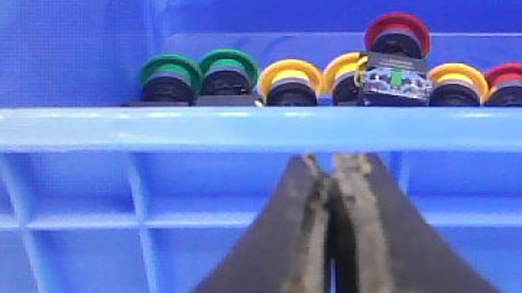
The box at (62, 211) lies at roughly 18 cm from the camera.
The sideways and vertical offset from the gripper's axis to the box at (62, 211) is 7 cm to the left and 3 cm down.
